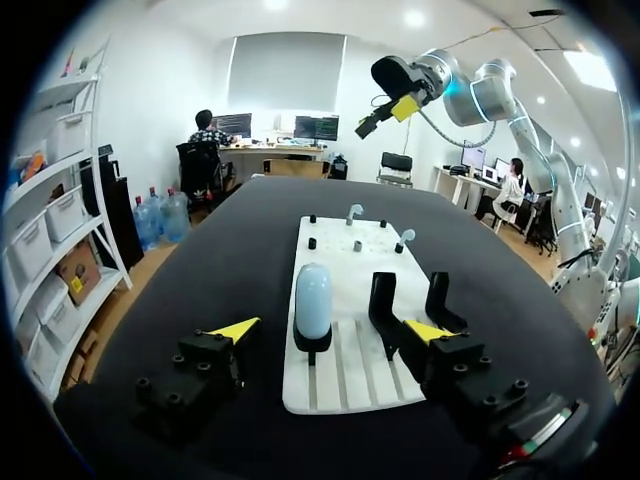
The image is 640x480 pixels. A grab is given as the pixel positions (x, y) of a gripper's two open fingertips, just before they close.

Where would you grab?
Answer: [[278, 314], [346, 319]]

